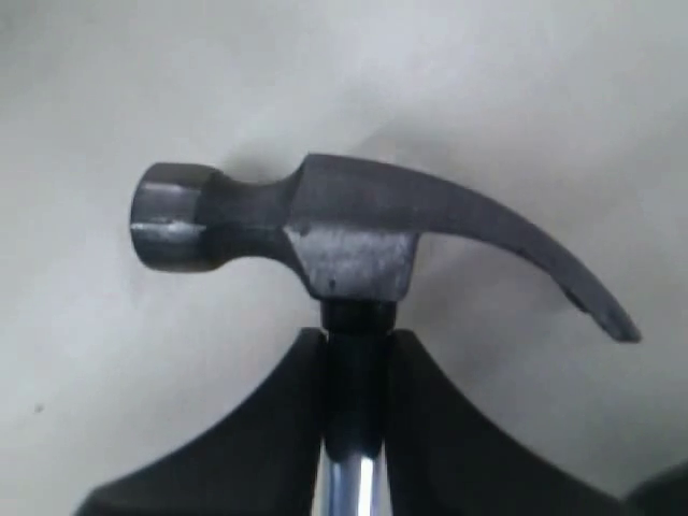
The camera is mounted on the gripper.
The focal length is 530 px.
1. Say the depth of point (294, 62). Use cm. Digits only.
13.2
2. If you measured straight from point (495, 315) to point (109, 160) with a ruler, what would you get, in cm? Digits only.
11.1
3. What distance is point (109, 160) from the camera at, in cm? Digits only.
14.4
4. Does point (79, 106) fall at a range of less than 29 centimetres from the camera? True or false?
True
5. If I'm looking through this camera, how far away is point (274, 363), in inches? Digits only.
5.9
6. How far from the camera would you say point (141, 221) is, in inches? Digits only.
4.1
